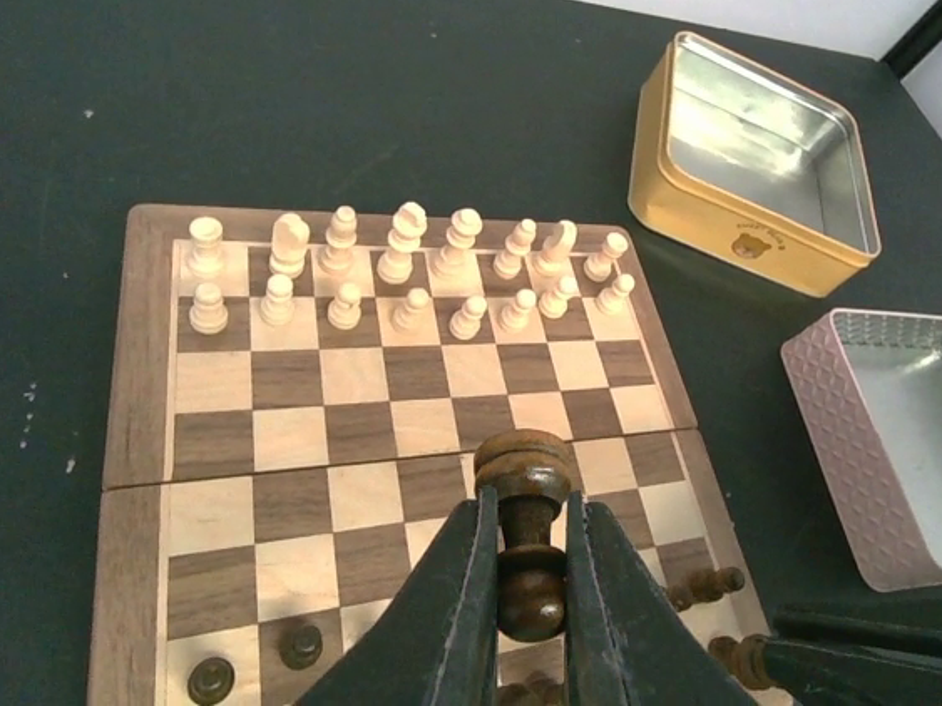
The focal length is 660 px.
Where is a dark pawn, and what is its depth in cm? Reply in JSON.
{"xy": [211, 681], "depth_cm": 23.0}
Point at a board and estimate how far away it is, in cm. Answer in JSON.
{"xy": [288, 464], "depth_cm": 28.2}
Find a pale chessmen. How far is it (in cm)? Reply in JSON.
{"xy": [507, 261], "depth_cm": 37.2}
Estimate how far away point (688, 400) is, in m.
0.38
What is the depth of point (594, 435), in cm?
34.6
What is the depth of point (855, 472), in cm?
40.1
